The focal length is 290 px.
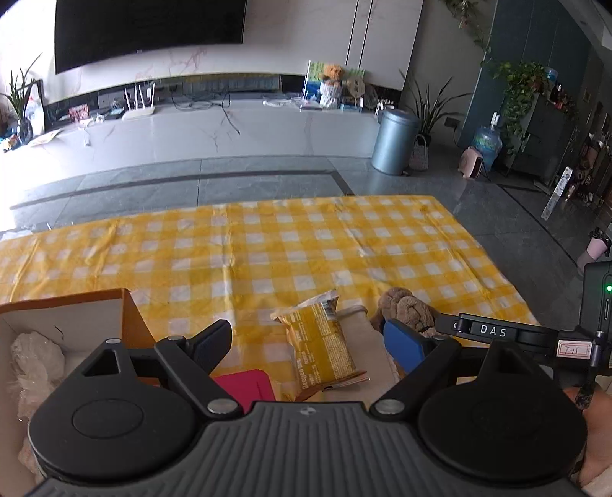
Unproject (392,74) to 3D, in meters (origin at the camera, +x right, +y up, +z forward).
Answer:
(0.590, 1.245, 1.621)

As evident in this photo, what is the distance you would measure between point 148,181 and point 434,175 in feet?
5.81

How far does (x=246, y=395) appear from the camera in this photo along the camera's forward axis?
18.6 cm

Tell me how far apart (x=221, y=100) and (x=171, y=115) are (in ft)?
1.09

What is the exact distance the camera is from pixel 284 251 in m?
0.46

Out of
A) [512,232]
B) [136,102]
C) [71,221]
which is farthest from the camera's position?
[512,232]

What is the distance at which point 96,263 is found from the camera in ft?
1.25

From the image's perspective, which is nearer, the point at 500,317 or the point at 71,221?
the point at 500,317

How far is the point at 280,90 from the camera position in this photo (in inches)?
63.11

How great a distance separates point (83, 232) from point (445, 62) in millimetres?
2340

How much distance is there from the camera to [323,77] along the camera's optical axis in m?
1.51

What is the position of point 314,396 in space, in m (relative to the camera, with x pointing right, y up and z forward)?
(0.008, -0.155, 0.288)

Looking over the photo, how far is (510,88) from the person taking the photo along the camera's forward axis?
1654mm

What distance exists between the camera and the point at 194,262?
41.7 cm

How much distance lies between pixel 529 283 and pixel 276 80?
1854 mm

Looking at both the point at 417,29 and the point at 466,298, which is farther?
the point at 417,29

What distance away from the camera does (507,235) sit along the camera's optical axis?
4.525ft
